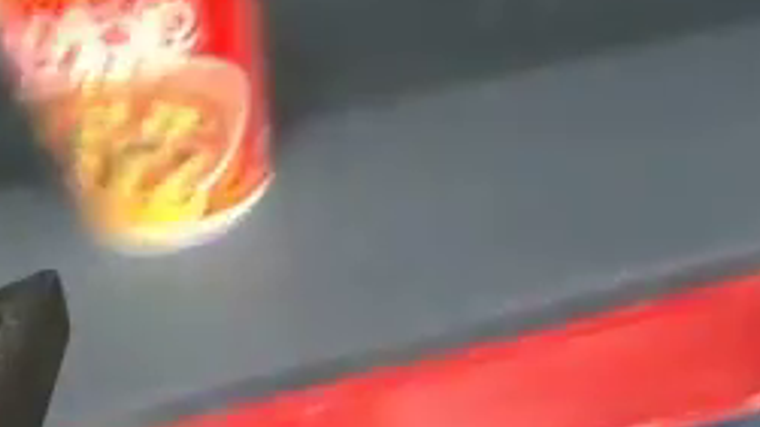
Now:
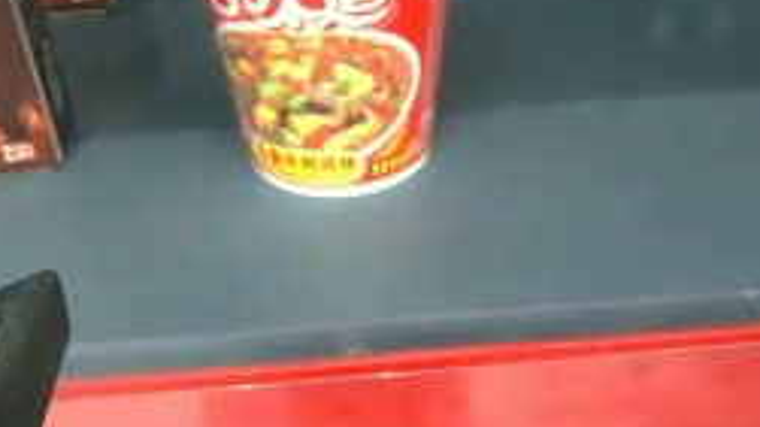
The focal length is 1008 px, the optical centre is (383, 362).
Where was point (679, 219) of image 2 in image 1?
[540, 203]
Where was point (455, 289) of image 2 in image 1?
[321, 316]
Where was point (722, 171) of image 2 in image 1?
[575, 144]
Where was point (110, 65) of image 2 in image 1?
out of view
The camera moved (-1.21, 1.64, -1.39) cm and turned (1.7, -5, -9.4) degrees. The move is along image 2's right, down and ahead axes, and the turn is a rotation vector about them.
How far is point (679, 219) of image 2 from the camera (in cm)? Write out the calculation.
In image 1: (540, 203)
Lens distortion: small
Without the rotation = (540, 203) rotated by (-1.7, 5, 9.4) degrees = (652, 266)
Parallax in y = 266 - 219 = 47 px
Pixels from centre = 266 - 362 = -96 px
Depth = (focal length · move down - pixels from centre · move ahead) / parallax = (1008 · 1.64 - (-96) · (-1.39)) / 47 = (1653.12 - 133.44) / 47 = 1519.68 / 47 = 32.3 cm
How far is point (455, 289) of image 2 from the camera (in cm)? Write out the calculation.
In image 1: (321, 316)
Lens distortion: small
Without the rotation = (321, 316) rotated by (-1.7, 5, 9.4) degrees = (415, 344)
Parallax in y = 344 - 289 = 55 px
Pixels from centre = 344 - 362 = -18 px
Depth = (focal length · move down - pixels from centre · move ahead) / parallax = (1008 · 1.64 - (-18) · (-1.39)) / 55 = (1653.12 - 25.02) / 55 = 1628.1 / 55 = 29.6 cm
